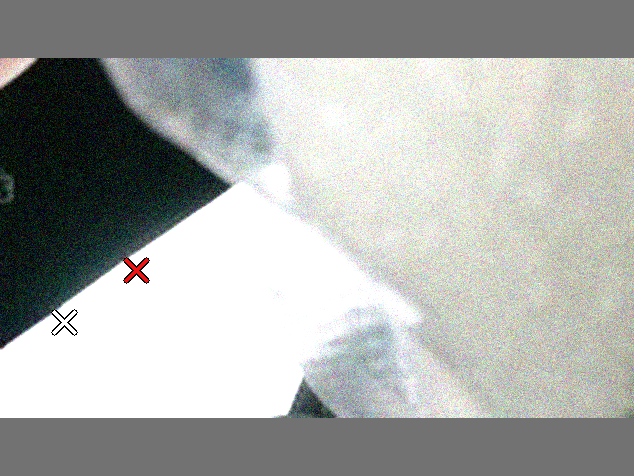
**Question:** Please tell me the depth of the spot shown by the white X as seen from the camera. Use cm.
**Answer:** The depth of the spot shown by the white X is 39.1 cm.

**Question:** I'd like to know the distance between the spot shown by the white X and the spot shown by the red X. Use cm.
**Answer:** A string stretched from the spot shown by the white X to the spot shown by the red X would measure 4.1 cm.

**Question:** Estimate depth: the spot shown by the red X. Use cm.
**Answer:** The distance between the camera and the spot shown by the red X comes out to 39.6 cm.

